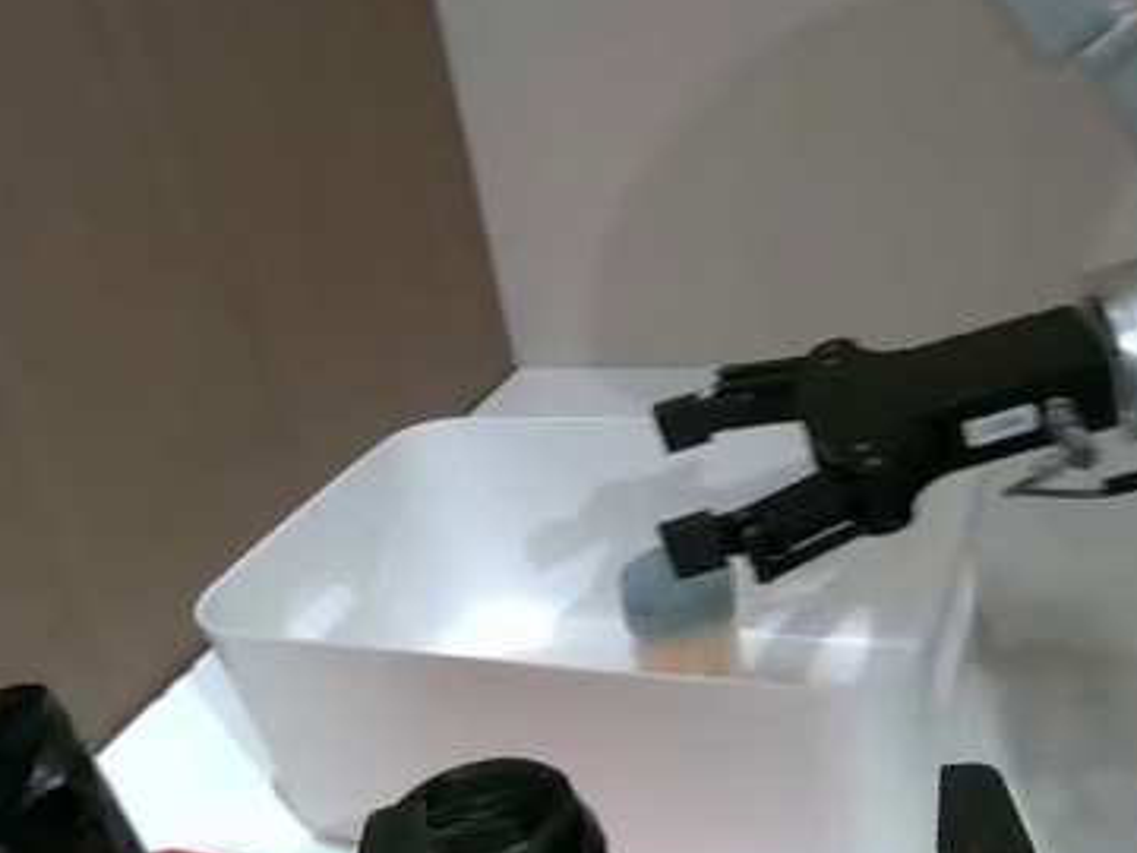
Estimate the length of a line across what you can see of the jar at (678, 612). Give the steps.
Actual span ≈ 4.8 cm
Edge pixels: (623, 612), (737, 612)
Span in pixels = 737 − 623 = 114 px
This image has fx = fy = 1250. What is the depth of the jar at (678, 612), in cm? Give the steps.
Distance from the camera = focal length × actual span ÷ span in pixels = 1250 × 4.8 ÷ 114 = 52.6 cm
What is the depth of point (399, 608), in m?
0.626
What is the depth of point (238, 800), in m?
0.571
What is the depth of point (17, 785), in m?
0.343
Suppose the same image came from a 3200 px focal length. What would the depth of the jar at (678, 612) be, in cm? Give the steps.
Distance from the camera = focal length × actual span ÷ span in pixels = 3200 × 4.8 ÷ 114 = 134.7 cm
